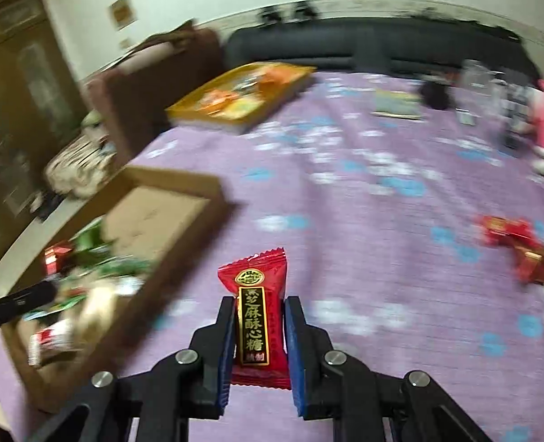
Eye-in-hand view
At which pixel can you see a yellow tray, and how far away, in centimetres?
(239, 97), 49.7cm
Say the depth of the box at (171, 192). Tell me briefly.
Estimated at 35.6cm.
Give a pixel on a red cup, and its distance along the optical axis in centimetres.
I can't spot any red cup.
